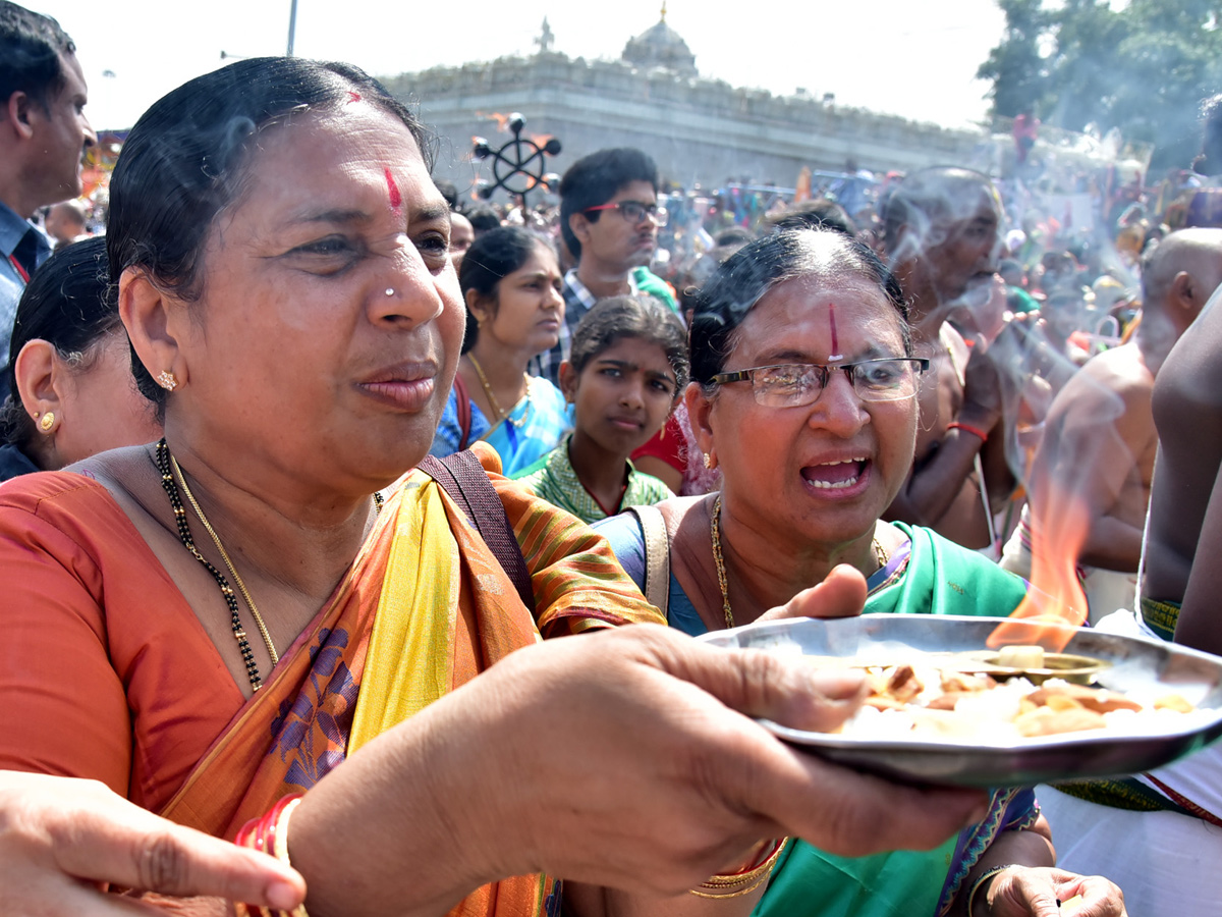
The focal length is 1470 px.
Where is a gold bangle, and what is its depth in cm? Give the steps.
Position in the image: (740, 879)
Edges: (697, 897), (787, 843)
Apparent size = √((787 − 697)² + (897 − 843)²) = 105 px
True size ≈ 5.6 cm
Depth = focal length × true size ÷ apparent size = 1470 × 5.6 ÷ 105 = 78.4 cm
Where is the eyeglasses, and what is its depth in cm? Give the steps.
Position in the image: (818, 379)
Edges: (715, 384), (928, 367)
Apparent size = √((928 − 715)² + (384 − 367)²) = 214 px
True size ≈ 14.9 cm
Depth = focal length × true size ÷ apparent size = 1470 × 14.9 ÷ 214 = 102.4 cm
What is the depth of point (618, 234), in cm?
227.4
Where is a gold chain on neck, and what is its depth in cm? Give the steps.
Position in the image: (493, 397)
Edges: (466, 354), (525, 421)
Apparent size = √((525 − 466)² + (421 − 354)²) = 89 px
True size ≈ 11.2 cm
Depth = focal length × true size ÷ apparent size = 1470 × 11.2 ÷ 89 = 185.0 cm
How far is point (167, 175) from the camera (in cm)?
80.3
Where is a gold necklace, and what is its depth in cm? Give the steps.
Position in the image: (226, 561)
Edges: (170, 456), (277, 661)
Apparent size = √((277 − 170)² + (661 − 456)²) = 231 px
True size ≈ 12.4 cm
Depth = focal length × true size ÷ apparent size = 1470 × 12.4 ÷ 231 = 78.9 cm
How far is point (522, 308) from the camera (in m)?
1.898
